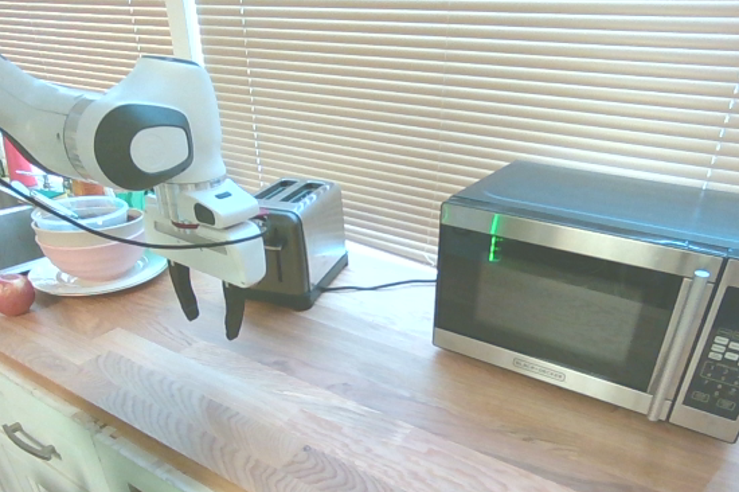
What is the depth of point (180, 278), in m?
0.739
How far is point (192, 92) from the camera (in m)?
0.575
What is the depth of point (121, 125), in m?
0.508
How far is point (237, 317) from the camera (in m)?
0.719
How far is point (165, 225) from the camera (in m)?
0.699
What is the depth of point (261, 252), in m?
0.655
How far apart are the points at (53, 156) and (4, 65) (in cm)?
8.8
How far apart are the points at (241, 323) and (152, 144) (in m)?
0.271
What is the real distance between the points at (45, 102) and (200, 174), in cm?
16.1
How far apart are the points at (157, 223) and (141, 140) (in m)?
0.202
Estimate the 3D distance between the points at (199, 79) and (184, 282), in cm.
27.8
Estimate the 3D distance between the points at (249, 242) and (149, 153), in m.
0.147
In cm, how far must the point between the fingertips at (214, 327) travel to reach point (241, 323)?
5.6
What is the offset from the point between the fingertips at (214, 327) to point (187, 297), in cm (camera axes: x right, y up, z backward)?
-3.6, 4.2, 0.6
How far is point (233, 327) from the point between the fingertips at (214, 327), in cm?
5.6
